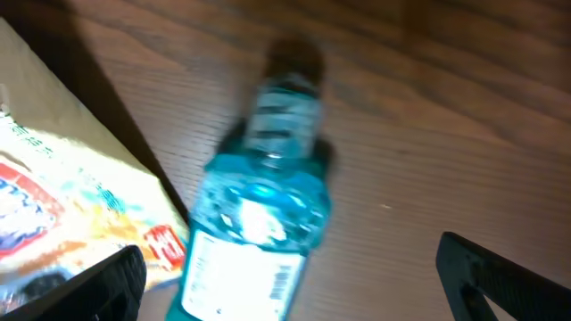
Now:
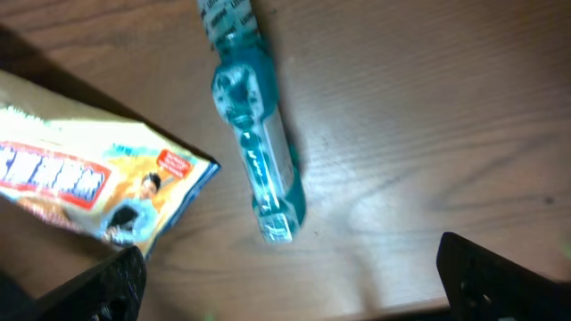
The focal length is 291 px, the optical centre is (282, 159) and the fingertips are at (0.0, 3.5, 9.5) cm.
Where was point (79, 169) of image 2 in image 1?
[20, 200]
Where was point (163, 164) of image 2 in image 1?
[152, 241]
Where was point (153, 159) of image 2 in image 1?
[142, 229]
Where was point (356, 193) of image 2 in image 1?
out of view
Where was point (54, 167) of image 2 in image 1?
out of view
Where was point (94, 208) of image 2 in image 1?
[6, 260]
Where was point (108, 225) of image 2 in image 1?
[16, 292]
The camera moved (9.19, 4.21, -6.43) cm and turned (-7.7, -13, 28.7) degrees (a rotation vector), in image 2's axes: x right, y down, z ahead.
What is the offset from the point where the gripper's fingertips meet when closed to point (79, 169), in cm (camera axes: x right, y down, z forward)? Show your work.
Match in image 1: (20, 200)
Lens distortion: small
Corrected for the turn = (20, 200) rotated by (7.7, 13, -28.7) degrees = (157, 245)
Shift in x = 157 - 79 = 78 px
Pixels from centre = 157 - 282 = -125 px
Depth = (focal length * move right - pixels from centre * move ahead) / shift = (291 * 9.19 - (-125) * (-6.43)) / 78 = (2674.29 - 803.75) / 78 = 1870.54 / 78 = 24.0 cm
Right of the camera ~ -17.0 cm
Down from the camera ~ 0.9 cm
Offset = (right, down, depth) - fingertips = (-17.0, 0.9, 24.0) - (0.0, 3.5, 9.5) = (-17.0, -2.6, 14.5) cm
Is that point where the fingertips would close? no
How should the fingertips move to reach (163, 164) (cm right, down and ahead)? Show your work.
Match in image 1: (152, 241)
Lens distortion: small
Corrected for the turn = (152, 241) rotated by (7.7, 13, -28.7) degrees = (266, 230)
Shift in x = 266 - 163 = 103 px
Pixels from centre = 266 - 282 = -16 px
Depth = (focal length * move right - pixels from centre * move ahead) / shift = (291 * 9.19 - (-16) * (-6.43)) / 103 = (2674.29 - 102.88) / 103 = 2571.41 / 103 = 25.0 cm
Right of the camera = (x - centre x) * depth / focal length = (163 - 282) * 25.0 / 291 = -10.2 cm
Down from the camera = (y - centre y) * depth / focal length = (164 - 159) * 25.0 / 291 = 0.4 cm
Offset = (right, down, depth) - fingertips = (-10.2, 0.4, 25.0) - (0.0, 3.5, 9.5) = (-10.2, -3.1, 15.5) cm
Is that point where the fingertips would close? no
